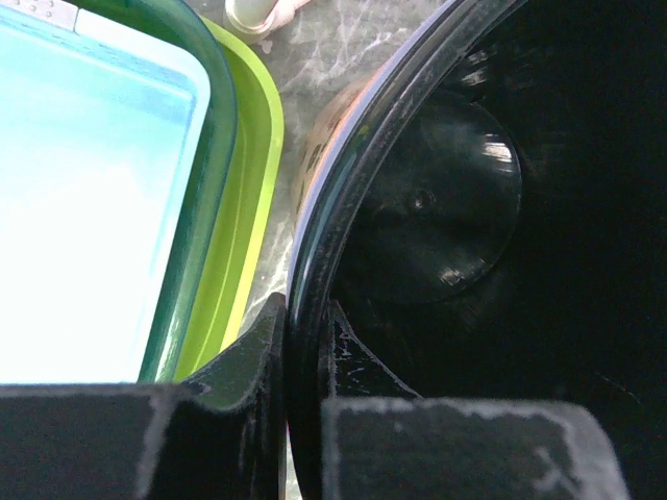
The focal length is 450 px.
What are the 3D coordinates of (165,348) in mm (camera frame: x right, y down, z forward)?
(-106, 62, 281)

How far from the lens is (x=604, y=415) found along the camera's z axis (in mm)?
195

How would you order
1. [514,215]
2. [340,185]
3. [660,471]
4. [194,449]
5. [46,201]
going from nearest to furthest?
[194,449]
[340,185]
[660,471]
[514,215]
[46,201]

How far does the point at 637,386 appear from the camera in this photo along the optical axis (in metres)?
0.191

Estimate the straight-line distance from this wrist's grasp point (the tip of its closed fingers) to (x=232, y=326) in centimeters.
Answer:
17.5

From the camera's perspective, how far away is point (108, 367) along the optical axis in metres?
0.334

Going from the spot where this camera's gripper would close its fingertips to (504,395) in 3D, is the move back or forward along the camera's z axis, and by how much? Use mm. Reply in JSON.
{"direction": "forward", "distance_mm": 60}

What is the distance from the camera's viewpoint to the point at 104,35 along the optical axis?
20.9cm

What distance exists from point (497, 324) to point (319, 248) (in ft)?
0.534

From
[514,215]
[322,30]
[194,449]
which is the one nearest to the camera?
[194,449]

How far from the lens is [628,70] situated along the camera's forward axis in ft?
0.564

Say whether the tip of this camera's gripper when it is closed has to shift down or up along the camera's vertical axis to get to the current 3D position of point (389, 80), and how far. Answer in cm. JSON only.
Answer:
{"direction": "up", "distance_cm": 5.3}

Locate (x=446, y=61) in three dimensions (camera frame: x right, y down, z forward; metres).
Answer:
(0.023, -0.038, 0.090)

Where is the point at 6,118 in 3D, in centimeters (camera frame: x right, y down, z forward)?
(-20.4, -8.2, 27.7)

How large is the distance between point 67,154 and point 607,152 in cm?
30.9

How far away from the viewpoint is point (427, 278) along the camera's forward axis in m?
0.238

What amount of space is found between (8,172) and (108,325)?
12.2 cm

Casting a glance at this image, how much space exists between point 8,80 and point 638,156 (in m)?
0.343

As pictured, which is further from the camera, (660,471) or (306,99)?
(306,99)

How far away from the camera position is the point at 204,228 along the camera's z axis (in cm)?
27.8

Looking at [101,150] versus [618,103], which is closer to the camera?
[618,103]

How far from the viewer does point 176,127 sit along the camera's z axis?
0.302m

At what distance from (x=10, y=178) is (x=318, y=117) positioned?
22.2cm

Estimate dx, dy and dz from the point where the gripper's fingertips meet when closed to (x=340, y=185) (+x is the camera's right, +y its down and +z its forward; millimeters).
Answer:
(9, -32, -54)

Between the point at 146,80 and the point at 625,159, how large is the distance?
0.893 ft

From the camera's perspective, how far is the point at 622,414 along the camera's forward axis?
191mm

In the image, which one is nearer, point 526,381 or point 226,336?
point 526,381
